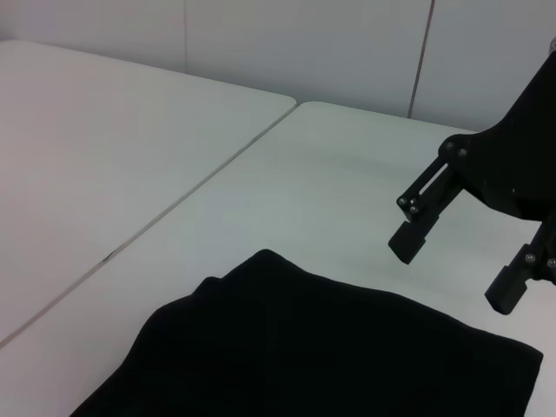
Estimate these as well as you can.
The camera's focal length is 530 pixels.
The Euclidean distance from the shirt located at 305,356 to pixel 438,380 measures 86 millimetres.
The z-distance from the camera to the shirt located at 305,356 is 357 millimetres.
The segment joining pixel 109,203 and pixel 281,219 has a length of 167 millimetres.
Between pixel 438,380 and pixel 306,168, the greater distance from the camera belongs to pixel 306,168.
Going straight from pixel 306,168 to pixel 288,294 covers 234 millimetres.
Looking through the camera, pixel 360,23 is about 740 millimetres away.
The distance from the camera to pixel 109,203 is 516 millimetres.
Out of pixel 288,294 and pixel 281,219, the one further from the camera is pixel 281,219.
